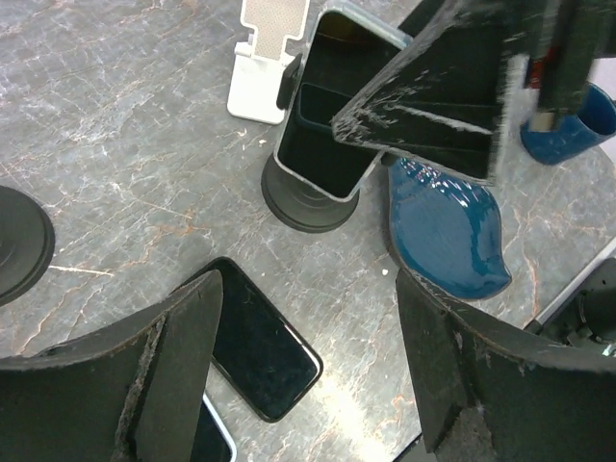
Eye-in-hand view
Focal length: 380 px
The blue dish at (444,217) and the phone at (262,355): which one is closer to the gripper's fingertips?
phone
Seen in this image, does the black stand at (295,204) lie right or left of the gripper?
left
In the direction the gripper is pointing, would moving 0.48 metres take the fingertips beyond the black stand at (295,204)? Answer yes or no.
Yes.
